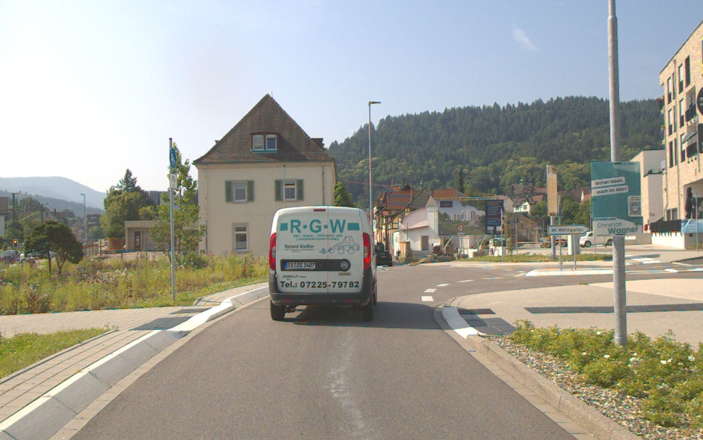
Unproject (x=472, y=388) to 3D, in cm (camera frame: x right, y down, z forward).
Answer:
(116, 153, 703)

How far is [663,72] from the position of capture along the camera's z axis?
252ft

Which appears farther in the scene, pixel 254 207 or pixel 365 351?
pixel 254 207

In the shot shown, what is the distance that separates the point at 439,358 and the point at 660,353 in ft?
7.85

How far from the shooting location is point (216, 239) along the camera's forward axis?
62002 mm

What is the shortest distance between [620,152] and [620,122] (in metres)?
0.34

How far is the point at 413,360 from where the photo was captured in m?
8.49

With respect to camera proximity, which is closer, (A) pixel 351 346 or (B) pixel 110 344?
(B) pixel 110 344

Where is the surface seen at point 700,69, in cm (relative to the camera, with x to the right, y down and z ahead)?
(2906, -1198, 6163)

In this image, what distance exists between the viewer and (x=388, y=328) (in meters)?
11.2

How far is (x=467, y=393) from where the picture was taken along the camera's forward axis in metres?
6.81

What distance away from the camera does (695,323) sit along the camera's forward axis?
11.1 m

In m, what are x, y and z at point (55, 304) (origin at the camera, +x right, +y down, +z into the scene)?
(-6.20, 1.68, 15.21)

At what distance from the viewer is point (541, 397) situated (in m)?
6.61

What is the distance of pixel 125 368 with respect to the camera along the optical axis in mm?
7644

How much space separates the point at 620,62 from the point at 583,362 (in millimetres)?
3438

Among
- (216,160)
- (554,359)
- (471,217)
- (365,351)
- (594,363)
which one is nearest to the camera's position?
(594,363)

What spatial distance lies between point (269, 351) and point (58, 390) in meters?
3.24

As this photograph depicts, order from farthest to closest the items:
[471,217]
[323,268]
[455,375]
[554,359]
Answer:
[471,217], [323,268], [554,359], [455,375]

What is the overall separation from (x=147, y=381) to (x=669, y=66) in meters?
76.3

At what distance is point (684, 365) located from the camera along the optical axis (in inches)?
297

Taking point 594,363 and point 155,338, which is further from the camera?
point 155,338

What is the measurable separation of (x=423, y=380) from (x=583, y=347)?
1.84 m
